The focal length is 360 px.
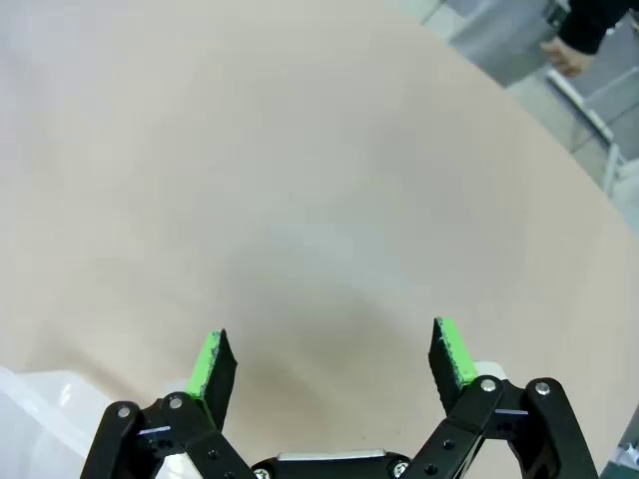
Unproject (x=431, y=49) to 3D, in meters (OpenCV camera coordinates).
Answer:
(0.100, -0.177, 0.281)

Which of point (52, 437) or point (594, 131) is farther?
point (594, 131)

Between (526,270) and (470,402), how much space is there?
22.1 centimetres

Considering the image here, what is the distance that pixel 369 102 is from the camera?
26.7 centimetres

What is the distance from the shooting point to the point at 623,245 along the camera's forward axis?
0.955 ft

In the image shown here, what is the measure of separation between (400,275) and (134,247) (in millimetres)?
191

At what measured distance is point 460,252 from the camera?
26.3cm

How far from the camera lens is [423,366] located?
25.1 cm

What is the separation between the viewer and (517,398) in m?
0.095

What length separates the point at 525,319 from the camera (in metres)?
0.266

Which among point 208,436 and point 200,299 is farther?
point 200,299

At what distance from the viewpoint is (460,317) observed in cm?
25.8

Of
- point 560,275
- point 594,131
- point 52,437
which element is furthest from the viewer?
point 594,131

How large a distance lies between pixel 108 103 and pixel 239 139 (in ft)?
0.386

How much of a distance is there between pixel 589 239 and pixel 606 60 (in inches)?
59.07

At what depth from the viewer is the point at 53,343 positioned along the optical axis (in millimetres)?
216

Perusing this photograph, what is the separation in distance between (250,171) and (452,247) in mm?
160

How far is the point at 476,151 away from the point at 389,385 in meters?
0.199

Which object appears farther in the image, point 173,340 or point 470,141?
point 470,141

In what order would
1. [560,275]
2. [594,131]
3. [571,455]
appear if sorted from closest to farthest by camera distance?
[571,455], [560,275], [594,131]

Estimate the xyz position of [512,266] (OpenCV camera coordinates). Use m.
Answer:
(0.158, 0.017, 0.269)

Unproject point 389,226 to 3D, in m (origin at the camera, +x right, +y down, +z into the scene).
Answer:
(0.050, -0.015, 0.258)

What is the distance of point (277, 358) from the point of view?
0.239m
